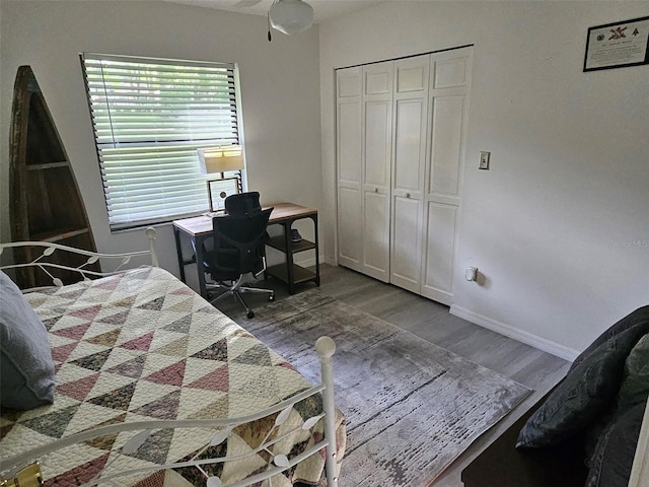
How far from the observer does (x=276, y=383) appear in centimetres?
142

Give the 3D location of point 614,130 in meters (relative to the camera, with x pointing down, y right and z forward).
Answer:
(-0.62, 1.59, 2.21)

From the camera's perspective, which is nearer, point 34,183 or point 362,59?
point 34,183

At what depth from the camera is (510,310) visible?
288 centimetres

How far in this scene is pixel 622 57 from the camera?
6.95 ft

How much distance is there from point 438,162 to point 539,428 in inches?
89.6

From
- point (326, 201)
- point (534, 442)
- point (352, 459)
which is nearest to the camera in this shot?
point (534, 442)

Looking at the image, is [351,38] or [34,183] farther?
[351,38]

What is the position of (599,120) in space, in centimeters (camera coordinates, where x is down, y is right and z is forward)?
(-69, 155, 225)

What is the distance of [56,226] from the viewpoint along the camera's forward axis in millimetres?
2873

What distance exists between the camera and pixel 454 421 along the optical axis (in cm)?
209

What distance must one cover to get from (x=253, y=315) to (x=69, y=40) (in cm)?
237

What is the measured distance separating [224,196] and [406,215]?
1649mm

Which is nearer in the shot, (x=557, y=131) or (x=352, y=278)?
(x=557, y=131)

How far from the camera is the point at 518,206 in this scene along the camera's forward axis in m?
2.71

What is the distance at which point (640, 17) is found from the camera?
2041 mm

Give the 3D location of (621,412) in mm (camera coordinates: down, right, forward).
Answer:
(462, 811, 1095)

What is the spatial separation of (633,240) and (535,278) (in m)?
0.61

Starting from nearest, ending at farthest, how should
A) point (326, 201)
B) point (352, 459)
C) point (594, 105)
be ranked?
point (352, 459)
point (594, 105)
point (326, 201)

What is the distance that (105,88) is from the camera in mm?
2994

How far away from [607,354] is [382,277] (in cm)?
273

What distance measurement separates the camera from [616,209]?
227 cm

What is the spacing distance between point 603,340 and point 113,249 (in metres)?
3.24
